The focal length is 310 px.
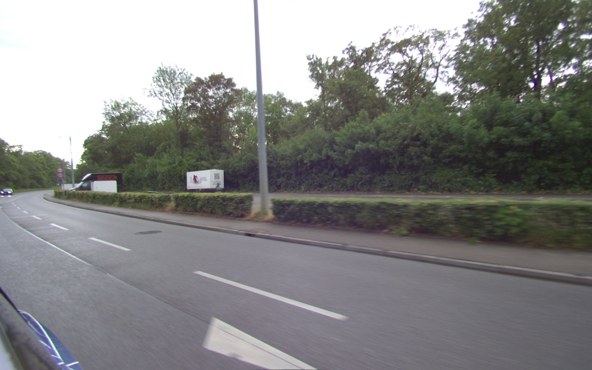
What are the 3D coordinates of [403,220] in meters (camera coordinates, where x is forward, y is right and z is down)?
(7.94, 2.89, 0.91)

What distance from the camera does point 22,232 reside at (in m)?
11.0

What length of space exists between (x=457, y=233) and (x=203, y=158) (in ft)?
139

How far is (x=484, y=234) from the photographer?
6.59 meters

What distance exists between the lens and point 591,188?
60.2 ft

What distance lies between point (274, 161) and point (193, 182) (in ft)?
45.4

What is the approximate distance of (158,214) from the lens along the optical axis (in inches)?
604

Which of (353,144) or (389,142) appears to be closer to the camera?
(389,142)

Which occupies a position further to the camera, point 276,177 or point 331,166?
point 276,177

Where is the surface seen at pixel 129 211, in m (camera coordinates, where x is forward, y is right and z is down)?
(17.96, -9.43, 1.56)

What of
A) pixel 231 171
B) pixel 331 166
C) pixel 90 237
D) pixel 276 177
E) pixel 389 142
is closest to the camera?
pixel 90 237

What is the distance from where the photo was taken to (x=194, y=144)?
167 feet

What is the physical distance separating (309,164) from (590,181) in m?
19.8

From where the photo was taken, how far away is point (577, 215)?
5650 millimetres

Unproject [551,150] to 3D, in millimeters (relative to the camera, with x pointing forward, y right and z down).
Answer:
(18910, 15984, -1966)

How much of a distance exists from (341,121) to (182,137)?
100ft

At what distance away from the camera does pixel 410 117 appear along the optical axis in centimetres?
2421

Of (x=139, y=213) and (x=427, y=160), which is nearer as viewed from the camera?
(x=139, y=213)

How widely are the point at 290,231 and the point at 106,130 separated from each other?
201 ft

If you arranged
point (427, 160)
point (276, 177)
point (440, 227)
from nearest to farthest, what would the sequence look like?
point (440, 227)
point (427, 160)
point (276, 177)

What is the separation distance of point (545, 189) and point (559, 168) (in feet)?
4.54

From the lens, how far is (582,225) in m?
5.67

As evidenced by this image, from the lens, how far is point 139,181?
186ft
